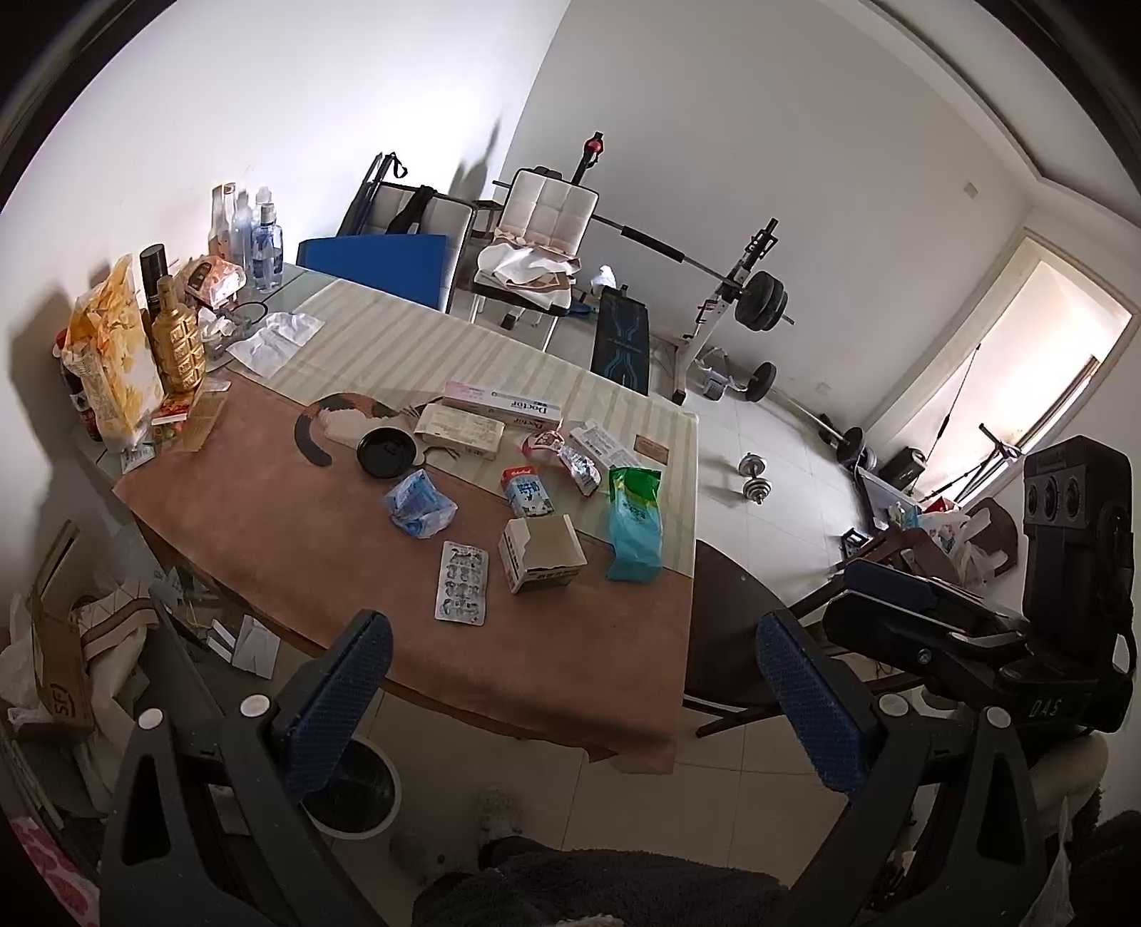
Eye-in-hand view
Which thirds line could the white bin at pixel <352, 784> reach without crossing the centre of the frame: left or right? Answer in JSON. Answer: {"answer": "left"}
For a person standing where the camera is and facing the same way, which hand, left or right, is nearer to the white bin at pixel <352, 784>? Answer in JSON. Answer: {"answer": "left"}
